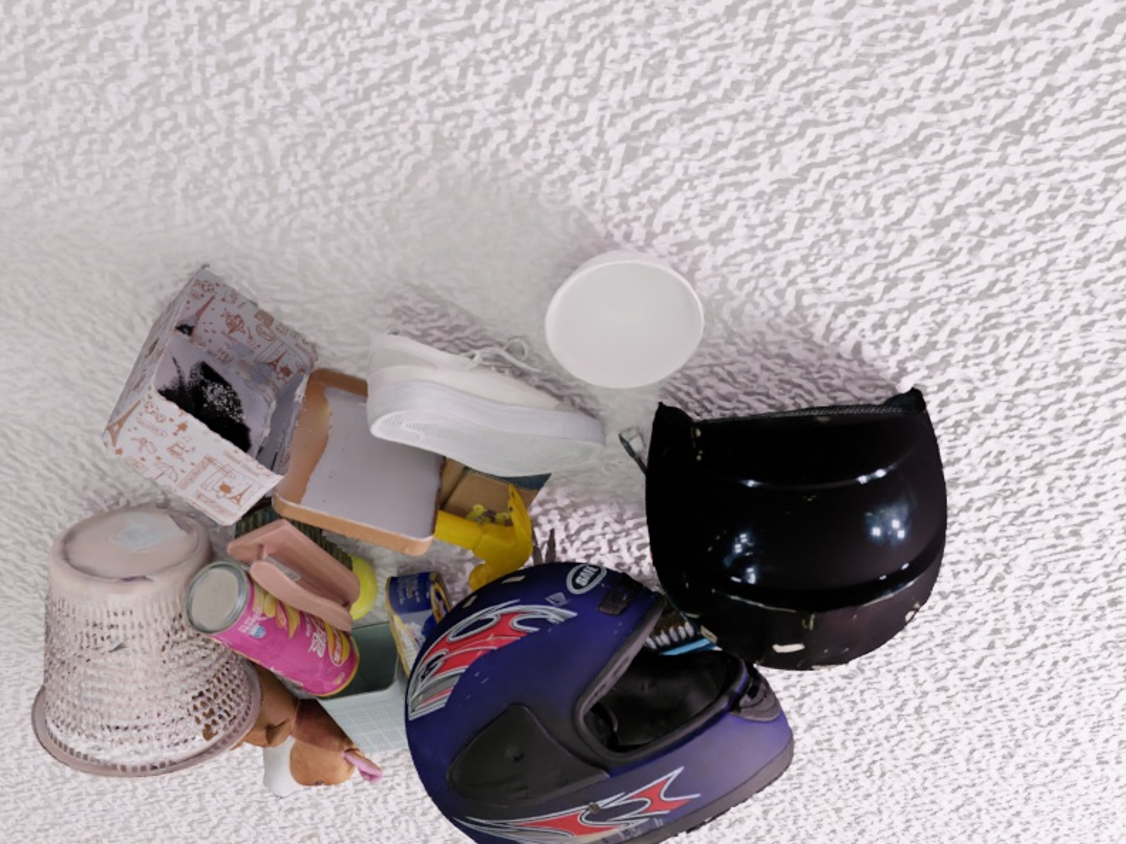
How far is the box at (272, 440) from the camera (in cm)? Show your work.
Edge pixels: (143, 342), (430, 546)
Physical size across the view ≈ 28.7 cm
Size in the image = sqrt((430 - 143)^2 + (546 - 342)^2) = 352 px
Focal length ≈ 1300 px
Depth = focal length * physical size / size in the image = 1300 * 28.7 / 352 = 106.0 cm
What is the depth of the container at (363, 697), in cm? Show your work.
Edge pixels: (368, 623), (372, 757)
Physical size across the view ≈ 13.8 cm
Size in the image = sqrt((372 - 368)^2 + (757 - 623)^2) = 134 px
Depth = focal length * physical size / size in the image = 1300 * 13.8 / 134 = 133.9 cm
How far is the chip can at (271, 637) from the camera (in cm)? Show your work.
Edge pixels: (190, 581), (353, 678)
Physical size across the view ≈ 17.7 cm
Size in the image = sqrt((353 - 190)^2 + (678 - 581)^2) = 190 px
Depth = focal length * physical size / size in the image = 1300 * 17.7 / 190 = 121.1 cm
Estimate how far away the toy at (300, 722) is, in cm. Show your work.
Edge pixels: (256, 667), (366, 781)
Physical size across the view ≈ 16.9 cm
Size in the image = sqrt((366 - 256)^2 + (781 - 667)^2) = 158 px
Depth = focal length * physical size / size in the image = 1300 * 16.9 / 158 = 139.1 cm
